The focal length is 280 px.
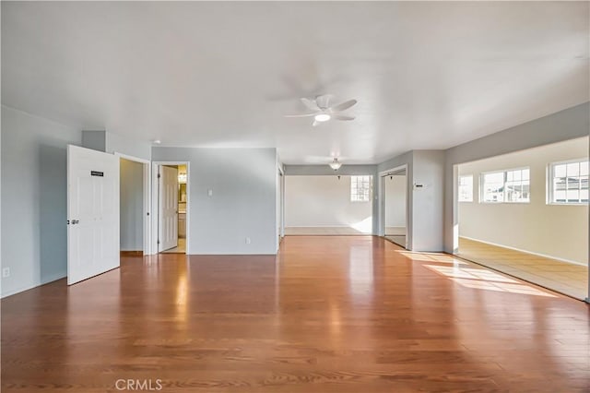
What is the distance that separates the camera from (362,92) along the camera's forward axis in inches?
119

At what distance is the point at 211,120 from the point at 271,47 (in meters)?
2.26

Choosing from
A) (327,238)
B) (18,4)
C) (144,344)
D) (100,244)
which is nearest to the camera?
(18,4)

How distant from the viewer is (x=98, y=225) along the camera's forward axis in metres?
4.55

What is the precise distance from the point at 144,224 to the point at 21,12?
4.91 m

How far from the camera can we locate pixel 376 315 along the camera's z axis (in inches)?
121

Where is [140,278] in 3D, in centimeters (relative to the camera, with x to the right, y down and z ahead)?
(-247, 131, 445)

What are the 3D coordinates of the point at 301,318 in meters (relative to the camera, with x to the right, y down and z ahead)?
(0.07, 1.30, 2.96)

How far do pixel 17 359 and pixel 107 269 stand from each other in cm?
281

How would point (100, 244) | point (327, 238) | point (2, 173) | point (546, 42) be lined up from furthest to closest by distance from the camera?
point (327, 238) → point (100, 244) → point (2, 173) → point (546, 42)

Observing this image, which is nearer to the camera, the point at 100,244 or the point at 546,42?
the point at 546,42

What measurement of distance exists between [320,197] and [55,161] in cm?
929

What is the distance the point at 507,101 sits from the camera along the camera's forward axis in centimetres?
329

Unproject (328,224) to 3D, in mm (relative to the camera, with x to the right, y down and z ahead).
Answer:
(1474, 1232, 12172)

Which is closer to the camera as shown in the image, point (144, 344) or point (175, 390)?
point (175, 390)

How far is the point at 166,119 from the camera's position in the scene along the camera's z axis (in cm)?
409

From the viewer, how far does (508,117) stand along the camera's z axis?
3.96m

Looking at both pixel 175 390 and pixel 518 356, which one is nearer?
pixel 175 390

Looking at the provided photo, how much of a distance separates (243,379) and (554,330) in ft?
9.80

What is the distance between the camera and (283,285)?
4102 millimetres

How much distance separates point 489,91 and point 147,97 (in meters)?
3.81

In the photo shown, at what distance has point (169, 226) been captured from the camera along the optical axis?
6914mm

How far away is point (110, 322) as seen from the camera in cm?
287
